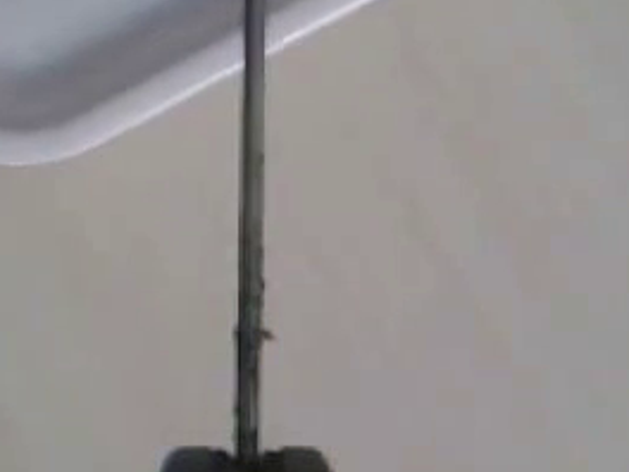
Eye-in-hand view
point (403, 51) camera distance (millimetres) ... 217
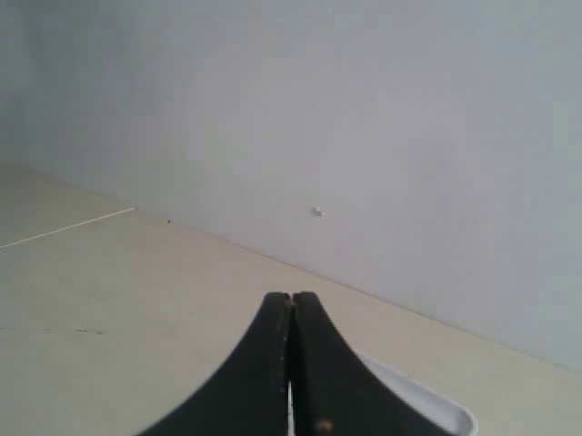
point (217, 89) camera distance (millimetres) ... 800
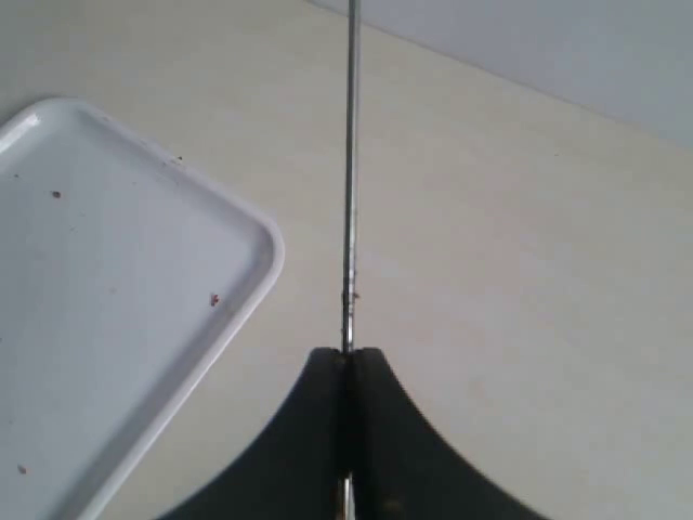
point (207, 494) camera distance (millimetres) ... 65
